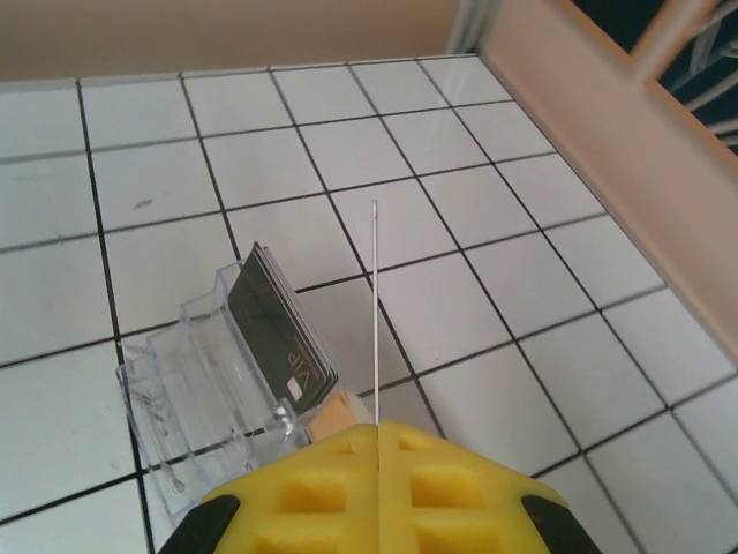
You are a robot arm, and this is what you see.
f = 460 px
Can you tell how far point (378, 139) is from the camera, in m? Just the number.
0.50
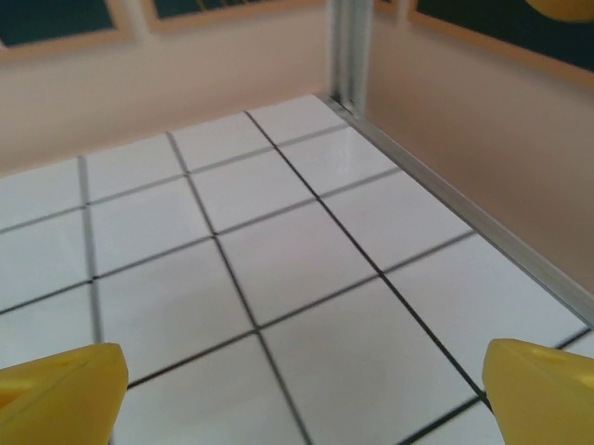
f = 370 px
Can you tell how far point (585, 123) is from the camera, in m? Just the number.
0.27
